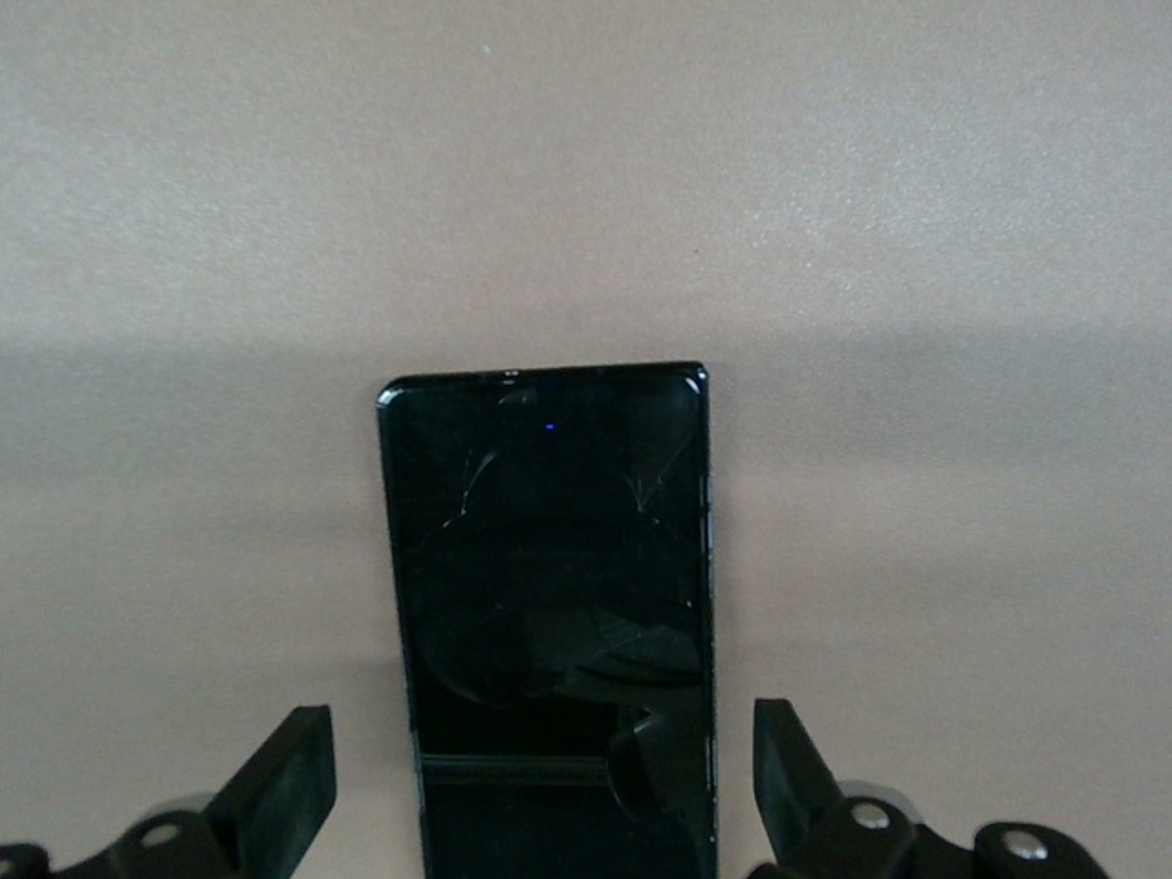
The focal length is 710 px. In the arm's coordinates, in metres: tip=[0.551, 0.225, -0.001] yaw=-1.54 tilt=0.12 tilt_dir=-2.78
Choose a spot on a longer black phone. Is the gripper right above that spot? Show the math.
Longer black phone: at (546, 489)
Spot straight below the gripper: (547, 715)
Gap right in the image ~ 0.002 m
Gap up in the image ~ 0.055 m
Image right, in the arm's axes = (cos(yaw), sin(yaw)) = (cos(-1.54), sin(-1.54)) = (0.031, -1.000)
Image up, in the arm's axes = (-sin(yaw), cos(yaw)) = (1.000, 0.031)
Move = gap right * image right + gap up * image up = 0.002 * (0.031, -1.000) + 0.055 * (1.000, 0.031) = (0.055, 0.000) m
Goal = tip + move = (0.551, 0.225) + (0.055, 0.000) = (0.606, 0.225) m
Distance to move = sqrt(0.055**2 + 0.000**2) = 0.055 m
Lined up (within 0.02 m)? 0.055 >= 0.02, so no
